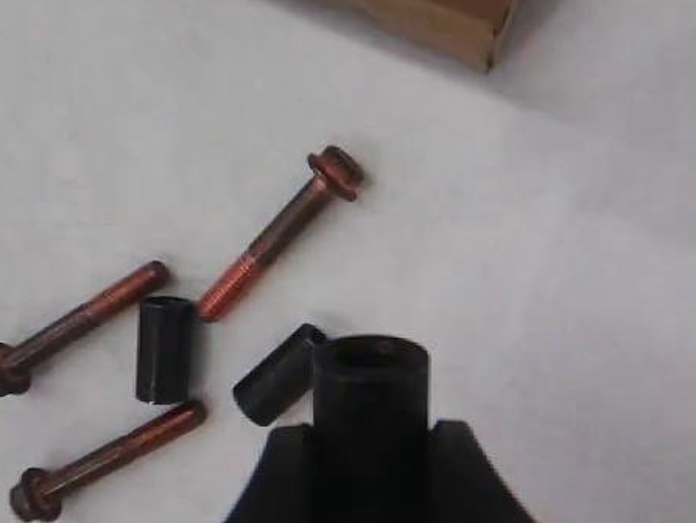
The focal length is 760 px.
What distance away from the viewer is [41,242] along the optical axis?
27.3 cm

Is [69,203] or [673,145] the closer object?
[673,145]

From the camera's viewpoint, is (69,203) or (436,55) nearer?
(436,55)

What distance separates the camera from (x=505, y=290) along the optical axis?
0.249m

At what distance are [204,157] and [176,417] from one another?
3.49 inches

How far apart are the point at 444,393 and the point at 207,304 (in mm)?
84

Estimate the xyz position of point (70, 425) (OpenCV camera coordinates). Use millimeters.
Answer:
(-99, 59, 280)

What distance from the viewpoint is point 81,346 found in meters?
0.276

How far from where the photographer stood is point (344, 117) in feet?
0.820

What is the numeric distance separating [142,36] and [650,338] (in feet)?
0.632

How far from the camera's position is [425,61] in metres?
0.243

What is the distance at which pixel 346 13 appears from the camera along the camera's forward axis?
246mm

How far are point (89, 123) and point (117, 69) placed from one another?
0.069ft

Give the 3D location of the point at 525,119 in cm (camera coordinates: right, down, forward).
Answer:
(5.6, -4.5, 24.1)

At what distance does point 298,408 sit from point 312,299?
38 mm

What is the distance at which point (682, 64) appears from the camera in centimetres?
23.2

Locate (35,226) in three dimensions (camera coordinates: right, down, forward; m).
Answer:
(-0.110, -0.012, 0.273)

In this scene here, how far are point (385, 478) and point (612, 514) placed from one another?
0.173 metres

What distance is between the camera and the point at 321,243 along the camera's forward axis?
0.257 m

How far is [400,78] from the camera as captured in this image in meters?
0.246
